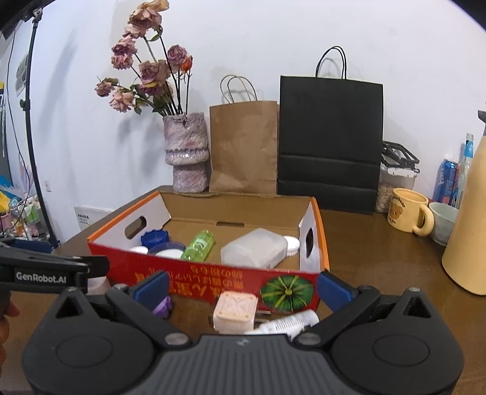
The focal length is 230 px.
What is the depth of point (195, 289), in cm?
26.3
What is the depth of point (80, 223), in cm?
113.6
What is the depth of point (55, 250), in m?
0.384
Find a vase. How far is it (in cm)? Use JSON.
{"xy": [184, 132], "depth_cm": 58.3}
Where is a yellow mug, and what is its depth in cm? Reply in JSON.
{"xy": [409, 213], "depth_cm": 40.6}
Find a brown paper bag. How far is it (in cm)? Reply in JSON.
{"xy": [243, 129], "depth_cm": 59.1}
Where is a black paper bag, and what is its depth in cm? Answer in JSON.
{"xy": [331, 119], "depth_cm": 46.8}
